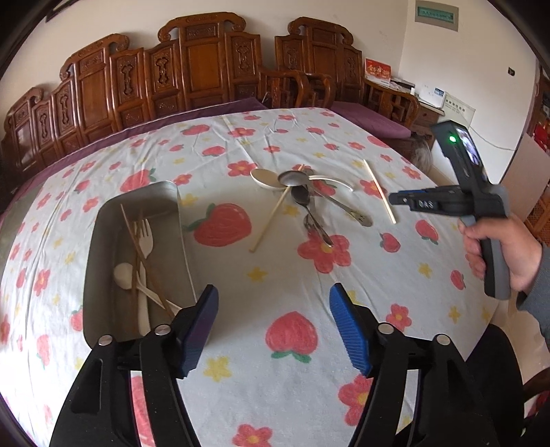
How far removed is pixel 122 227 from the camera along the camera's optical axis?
257 millimetres

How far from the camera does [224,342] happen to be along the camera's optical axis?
0.177 meters

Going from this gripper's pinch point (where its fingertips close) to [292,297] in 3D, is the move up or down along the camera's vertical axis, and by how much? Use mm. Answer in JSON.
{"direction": "down", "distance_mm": 31}

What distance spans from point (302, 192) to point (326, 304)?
173 mm

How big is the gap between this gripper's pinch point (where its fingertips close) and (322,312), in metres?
0.099

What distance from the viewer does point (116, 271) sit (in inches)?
7.81

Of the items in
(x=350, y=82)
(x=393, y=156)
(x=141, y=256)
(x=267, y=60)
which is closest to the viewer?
(x=141, y=256)

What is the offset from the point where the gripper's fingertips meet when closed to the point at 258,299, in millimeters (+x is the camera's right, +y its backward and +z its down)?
(-17, -80, 32)

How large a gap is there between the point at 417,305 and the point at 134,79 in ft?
4.840

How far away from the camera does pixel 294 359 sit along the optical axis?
17.1 centimetres

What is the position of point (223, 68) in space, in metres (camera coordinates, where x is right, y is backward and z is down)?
(-0.295, -0.928, -0.960)

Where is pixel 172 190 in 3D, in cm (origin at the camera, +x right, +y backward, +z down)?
(-13.8, -25.6, -5.8)

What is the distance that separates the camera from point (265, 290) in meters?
0.217

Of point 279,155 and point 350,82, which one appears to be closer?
point 279,155

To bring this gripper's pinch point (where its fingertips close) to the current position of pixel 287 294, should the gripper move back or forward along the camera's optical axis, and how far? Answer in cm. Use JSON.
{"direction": "forward", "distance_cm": 8.5}

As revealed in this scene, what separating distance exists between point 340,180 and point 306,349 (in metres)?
0.263

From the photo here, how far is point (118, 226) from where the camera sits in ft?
0.818

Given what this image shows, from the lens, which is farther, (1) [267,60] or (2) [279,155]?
(1) [267,60]

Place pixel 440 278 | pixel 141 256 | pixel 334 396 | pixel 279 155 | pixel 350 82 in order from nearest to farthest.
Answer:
pixel 334 396 < pixel 141 256 < pixel 440 278 < pixel 279 155 < pixel 350 82

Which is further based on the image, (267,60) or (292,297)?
(267,60)

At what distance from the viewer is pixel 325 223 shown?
28.5 centimetres

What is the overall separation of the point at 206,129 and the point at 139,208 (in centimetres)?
34.4

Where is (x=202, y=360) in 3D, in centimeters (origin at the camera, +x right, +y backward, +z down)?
(-6.7, -16.4, 11.7)

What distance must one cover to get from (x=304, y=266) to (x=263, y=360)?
0.376ft

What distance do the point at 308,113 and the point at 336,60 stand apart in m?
0.984

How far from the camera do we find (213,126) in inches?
20.28

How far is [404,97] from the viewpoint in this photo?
0.945 m
